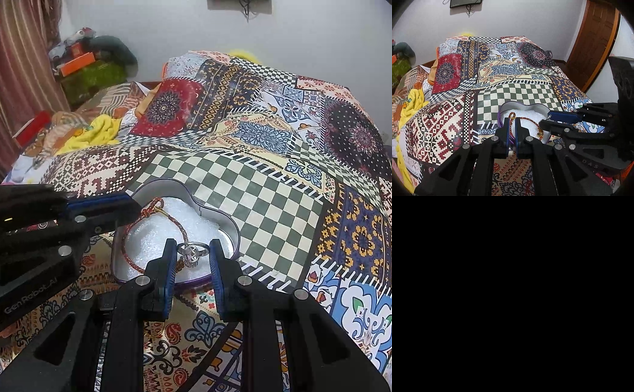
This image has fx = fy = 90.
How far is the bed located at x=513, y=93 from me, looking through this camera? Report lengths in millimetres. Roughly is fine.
208 mm
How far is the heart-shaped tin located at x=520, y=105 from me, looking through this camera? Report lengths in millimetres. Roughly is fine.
165 mm
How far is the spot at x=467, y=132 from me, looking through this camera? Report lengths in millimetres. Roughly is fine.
145 mm
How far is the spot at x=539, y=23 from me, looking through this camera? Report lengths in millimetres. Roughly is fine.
1074 mm
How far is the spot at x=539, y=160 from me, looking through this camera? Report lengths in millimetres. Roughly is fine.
51 mm
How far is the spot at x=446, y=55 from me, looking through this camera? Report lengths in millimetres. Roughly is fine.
347 mm
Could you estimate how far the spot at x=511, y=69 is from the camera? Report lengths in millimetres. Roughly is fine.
350 mm
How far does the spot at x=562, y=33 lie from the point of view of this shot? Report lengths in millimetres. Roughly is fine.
1272 mm
